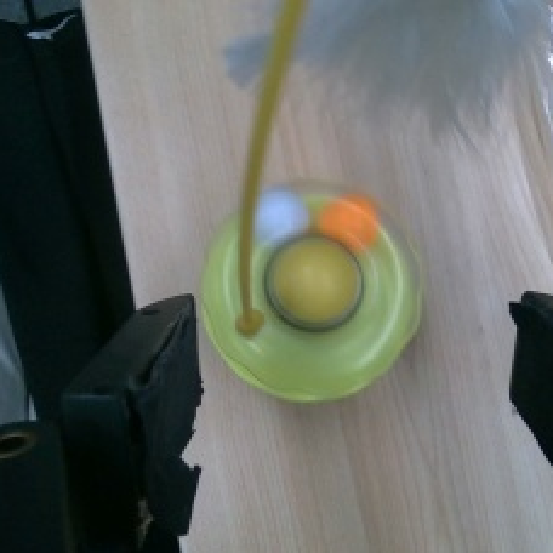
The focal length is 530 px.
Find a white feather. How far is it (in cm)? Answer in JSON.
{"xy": [413, 54], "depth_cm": 27.4}
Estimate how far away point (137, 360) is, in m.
0.075
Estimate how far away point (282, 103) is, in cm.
26.6
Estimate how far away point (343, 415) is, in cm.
24.8
